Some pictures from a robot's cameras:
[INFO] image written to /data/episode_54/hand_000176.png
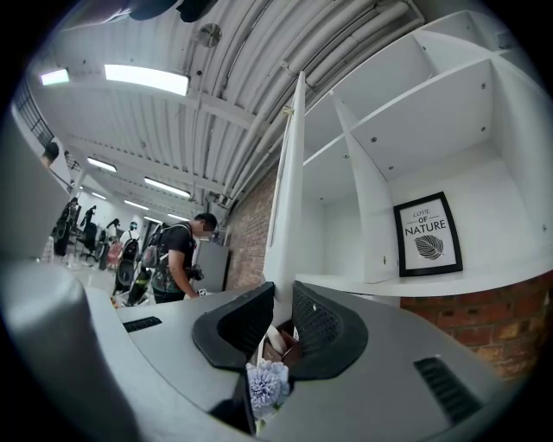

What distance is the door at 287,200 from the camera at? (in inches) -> 4.9
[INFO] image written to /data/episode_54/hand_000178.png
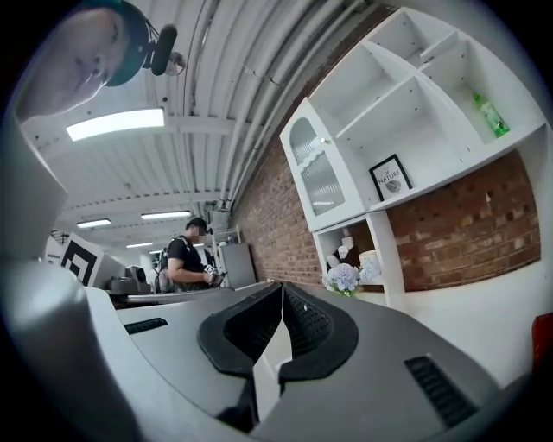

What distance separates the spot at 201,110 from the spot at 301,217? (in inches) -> 66.5
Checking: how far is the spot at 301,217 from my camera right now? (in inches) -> 45.9
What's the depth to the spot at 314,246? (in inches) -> 41.5
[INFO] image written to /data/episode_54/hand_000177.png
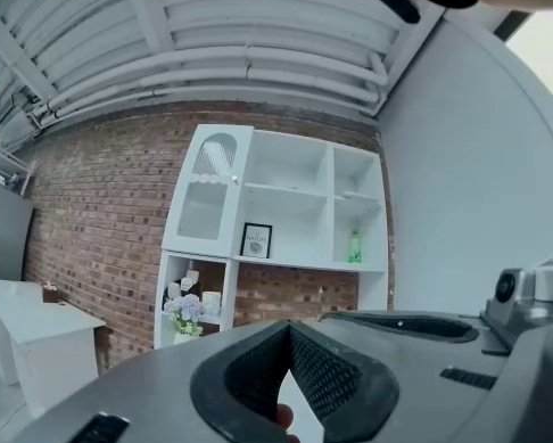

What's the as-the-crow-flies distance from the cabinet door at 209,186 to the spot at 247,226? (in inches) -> 11.8
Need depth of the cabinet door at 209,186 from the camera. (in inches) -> 28.1
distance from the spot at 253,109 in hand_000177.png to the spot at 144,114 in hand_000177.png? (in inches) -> 38.9
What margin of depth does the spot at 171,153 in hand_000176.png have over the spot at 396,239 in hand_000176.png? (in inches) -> 66.1
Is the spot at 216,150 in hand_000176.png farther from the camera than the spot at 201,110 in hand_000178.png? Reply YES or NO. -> YES
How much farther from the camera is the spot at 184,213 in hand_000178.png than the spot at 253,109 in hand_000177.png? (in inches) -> 58.1
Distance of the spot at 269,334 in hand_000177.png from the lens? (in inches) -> 3.3
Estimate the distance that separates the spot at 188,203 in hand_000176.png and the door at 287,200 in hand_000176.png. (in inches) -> 176.0
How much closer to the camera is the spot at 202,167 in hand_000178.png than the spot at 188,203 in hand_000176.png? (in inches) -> 58.2
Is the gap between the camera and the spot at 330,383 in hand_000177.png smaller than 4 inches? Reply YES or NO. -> YES
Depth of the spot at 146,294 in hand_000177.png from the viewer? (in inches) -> 33.1
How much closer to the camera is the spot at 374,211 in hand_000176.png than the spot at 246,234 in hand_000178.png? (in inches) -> 97.3
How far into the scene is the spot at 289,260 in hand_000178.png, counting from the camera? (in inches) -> 55.2
